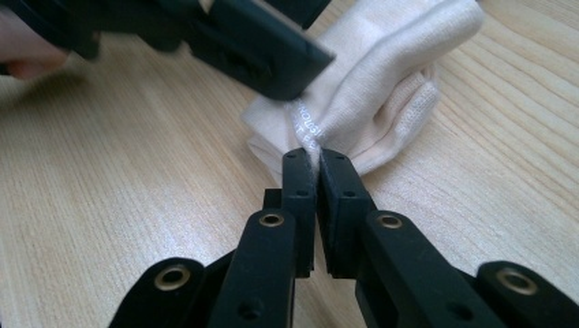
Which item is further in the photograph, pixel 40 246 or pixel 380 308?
pixel 40 246

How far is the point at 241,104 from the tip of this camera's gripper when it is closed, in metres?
0.055

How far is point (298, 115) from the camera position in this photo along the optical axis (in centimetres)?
9.8

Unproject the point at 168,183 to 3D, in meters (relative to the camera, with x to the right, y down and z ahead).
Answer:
(-0.051, 0.009, 0.126)

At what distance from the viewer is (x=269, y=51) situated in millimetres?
83

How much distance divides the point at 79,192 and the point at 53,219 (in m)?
0.014

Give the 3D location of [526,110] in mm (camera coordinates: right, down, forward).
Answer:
(99, -22, 123)

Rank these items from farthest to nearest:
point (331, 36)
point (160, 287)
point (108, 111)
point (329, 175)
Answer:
point (108, 111), point (331, 36), point (329, 175), point (160, 287)

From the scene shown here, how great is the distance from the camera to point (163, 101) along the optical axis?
147 mm

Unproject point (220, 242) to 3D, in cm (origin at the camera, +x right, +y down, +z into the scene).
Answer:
(-2.6, 3.0, 11.3)

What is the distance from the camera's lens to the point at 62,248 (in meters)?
0.119

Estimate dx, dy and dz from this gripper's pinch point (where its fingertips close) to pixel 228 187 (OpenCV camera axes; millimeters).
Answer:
(-34, 3, 10)

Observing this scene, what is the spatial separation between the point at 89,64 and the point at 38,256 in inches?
4.12

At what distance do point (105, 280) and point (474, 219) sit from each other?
138 mm

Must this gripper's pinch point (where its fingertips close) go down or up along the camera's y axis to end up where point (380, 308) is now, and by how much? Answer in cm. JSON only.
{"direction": "down", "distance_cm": 2.4}

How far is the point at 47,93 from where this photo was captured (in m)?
0.159

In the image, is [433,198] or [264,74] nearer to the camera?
[264,74]

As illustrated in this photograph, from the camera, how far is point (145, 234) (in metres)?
0.117

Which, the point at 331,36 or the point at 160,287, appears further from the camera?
the point at 331,36

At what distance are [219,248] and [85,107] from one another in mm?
107

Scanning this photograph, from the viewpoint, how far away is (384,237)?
0.201 ft

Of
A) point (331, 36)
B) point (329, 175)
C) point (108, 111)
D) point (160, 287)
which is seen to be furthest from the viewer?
point (108, 111)

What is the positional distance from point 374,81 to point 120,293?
115 mm

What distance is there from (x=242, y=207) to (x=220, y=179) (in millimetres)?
16

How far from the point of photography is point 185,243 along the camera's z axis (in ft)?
0.373

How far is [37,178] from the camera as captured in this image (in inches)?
5.32

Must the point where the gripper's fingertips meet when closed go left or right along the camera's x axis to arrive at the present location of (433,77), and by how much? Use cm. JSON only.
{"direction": "right", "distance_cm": 4.0}
